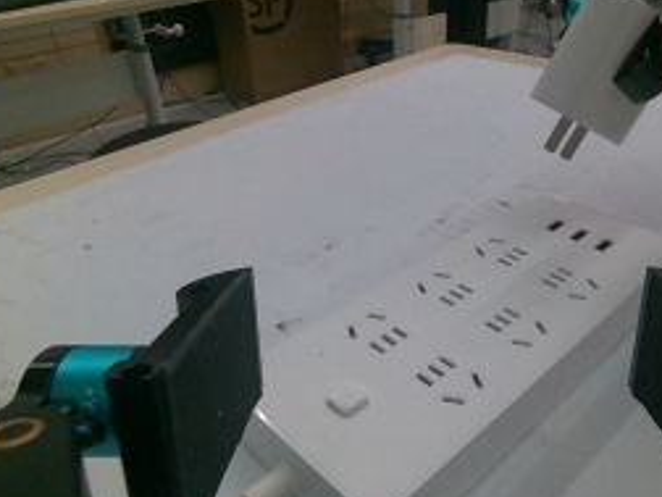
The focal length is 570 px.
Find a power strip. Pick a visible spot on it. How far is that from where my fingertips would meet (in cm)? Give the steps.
Where the fingertips would meet: pixel (445, 337), depth ≈ 11.4 cm
Power strip: pixel (413, 385), depth ≈ 21.1 cm
Forward = object depth - fingertip depth = 21.1 - 11.4 = 9.7 cm
Right of the fingertips ≈ -0.3 cm
Down from the fingertips ≈ 2.4 cm
Distance = √(forward² + right² + down²) = √(9.7² + (-0.3)² + 2.4²) = 10.0 cm
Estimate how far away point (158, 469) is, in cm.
7.3
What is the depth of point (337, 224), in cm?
36.9
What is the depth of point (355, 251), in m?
0.34
